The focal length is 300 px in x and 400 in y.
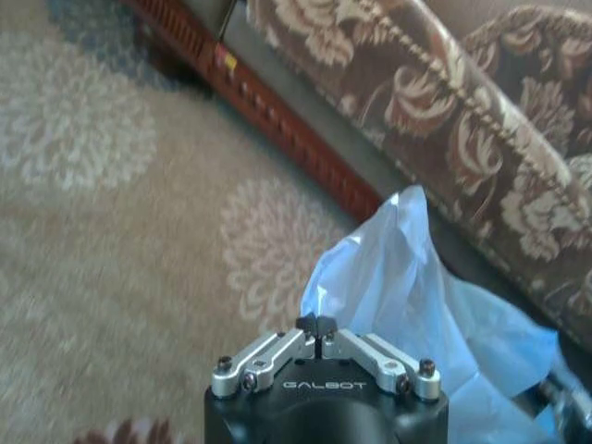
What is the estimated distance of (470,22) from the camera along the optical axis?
1274mm

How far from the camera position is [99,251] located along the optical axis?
1.591 feet

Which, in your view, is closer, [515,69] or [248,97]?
[248,97]

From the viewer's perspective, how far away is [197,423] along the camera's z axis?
17.41 inches

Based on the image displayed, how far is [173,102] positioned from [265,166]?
0.886 feet

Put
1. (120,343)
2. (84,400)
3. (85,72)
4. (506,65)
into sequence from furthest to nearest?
(506,65)
(85,72)
(120,343)
(84,400)

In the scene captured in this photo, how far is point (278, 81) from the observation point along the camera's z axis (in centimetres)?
74.4

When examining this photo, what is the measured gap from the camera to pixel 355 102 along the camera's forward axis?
646mm

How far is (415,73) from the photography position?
61.5cm

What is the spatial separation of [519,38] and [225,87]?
3.511 ft

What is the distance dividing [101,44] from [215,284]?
1.767 ft

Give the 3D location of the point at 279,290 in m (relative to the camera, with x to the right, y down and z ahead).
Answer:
(-0.047, 0.107, 0.668)

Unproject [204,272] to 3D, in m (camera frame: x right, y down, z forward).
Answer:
(-0.185, 0.067, 0.581)

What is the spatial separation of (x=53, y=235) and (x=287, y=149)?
20.11 inches

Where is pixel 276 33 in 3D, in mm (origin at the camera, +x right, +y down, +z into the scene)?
(-52, -299, 625)

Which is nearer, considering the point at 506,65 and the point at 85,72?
the point at 85,72

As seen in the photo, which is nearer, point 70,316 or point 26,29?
point 70,316

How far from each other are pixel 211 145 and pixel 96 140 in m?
0.26

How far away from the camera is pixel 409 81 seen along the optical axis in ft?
2.04

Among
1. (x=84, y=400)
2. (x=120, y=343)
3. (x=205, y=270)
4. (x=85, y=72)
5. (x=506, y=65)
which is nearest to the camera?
(x=84, y=400)

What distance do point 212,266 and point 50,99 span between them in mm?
385

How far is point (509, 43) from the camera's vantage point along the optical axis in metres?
1.10

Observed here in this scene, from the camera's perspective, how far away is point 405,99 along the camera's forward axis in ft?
2.07
